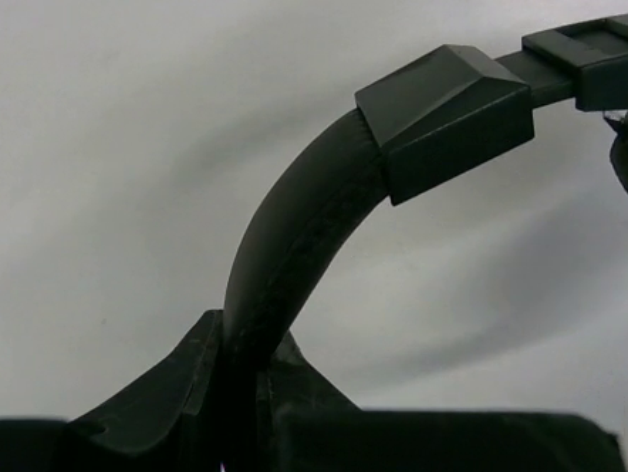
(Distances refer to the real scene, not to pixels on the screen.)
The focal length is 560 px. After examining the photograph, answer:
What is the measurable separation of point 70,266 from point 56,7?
0.151m

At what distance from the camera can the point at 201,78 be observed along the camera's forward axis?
28.5cm

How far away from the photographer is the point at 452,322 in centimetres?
30.6

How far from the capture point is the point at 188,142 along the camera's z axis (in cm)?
29.8

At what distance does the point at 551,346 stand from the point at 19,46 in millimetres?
330

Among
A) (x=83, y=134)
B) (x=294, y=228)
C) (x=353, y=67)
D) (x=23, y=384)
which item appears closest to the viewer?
(x=294, y=228)

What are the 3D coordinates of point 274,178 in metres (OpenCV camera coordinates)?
(-0.021, -0.030, 0.296)

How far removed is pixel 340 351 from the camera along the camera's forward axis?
32.6cm

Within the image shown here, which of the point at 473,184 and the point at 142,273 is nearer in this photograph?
the point at 473,184

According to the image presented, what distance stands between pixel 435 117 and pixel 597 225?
221 mm

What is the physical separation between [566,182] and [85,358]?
1.014 ft

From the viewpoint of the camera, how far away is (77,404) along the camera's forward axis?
382 millimetres

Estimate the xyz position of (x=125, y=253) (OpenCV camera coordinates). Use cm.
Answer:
(-11.5, 1.1, 33.0)

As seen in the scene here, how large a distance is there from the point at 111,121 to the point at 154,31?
0.055 meters

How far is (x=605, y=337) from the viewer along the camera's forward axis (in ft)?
0.965

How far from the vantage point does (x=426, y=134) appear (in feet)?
0.283

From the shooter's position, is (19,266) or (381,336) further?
(19,266)

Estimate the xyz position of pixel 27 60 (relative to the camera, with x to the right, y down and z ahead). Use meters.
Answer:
(-0.158, -0.097, 0.297)

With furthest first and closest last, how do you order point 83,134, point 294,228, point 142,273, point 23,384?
point 23,384, point 142,273, point 83,134, point 294,228

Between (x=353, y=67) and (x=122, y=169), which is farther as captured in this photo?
(x=122, y=169)

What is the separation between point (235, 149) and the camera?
0.966 ft

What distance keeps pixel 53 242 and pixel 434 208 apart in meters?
0.230

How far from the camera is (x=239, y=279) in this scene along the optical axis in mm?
110
